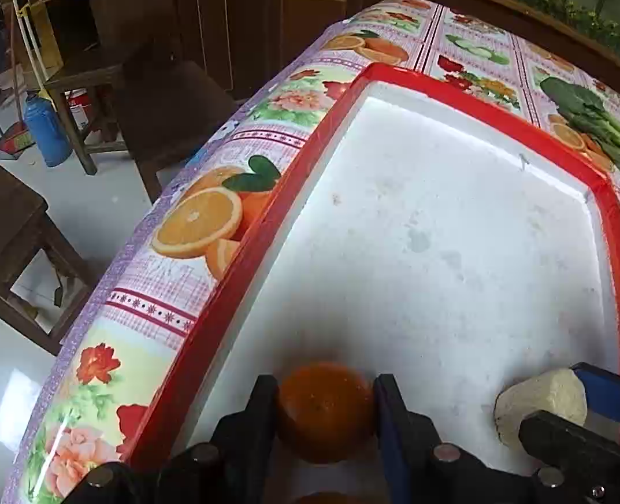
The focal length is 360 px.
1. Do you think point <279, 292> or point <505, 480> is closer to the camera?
point <505, 480>
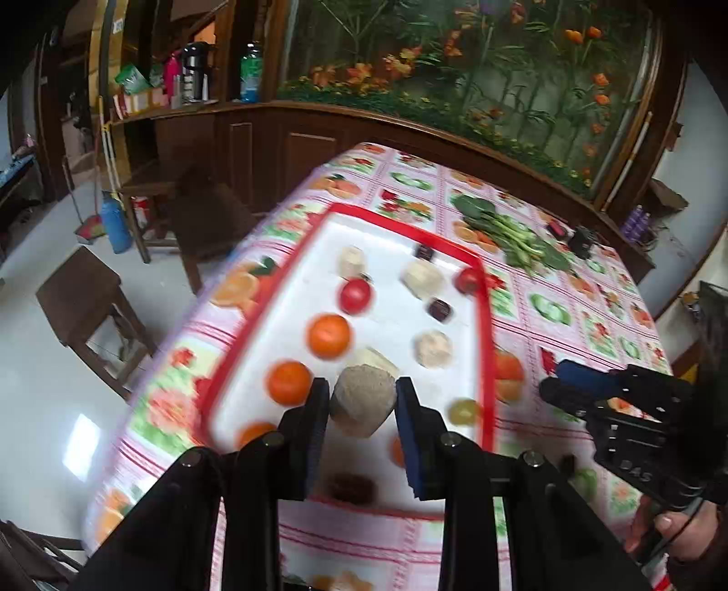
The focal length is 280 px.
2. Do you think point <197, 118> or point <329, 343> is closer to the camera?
point <329, 343>
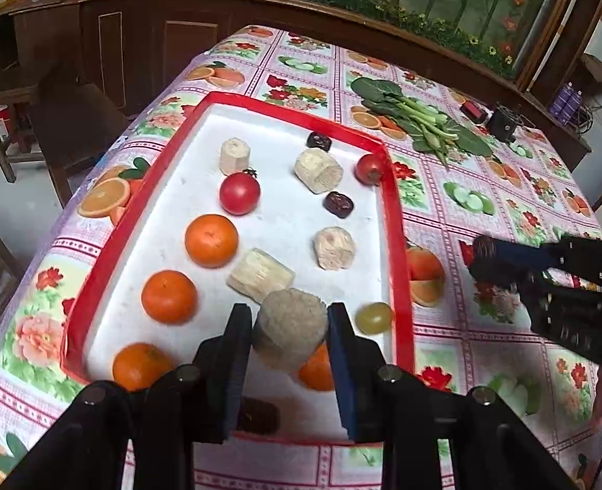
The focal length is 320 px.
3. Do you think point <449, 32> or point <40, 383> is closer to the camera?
point <40, 383>
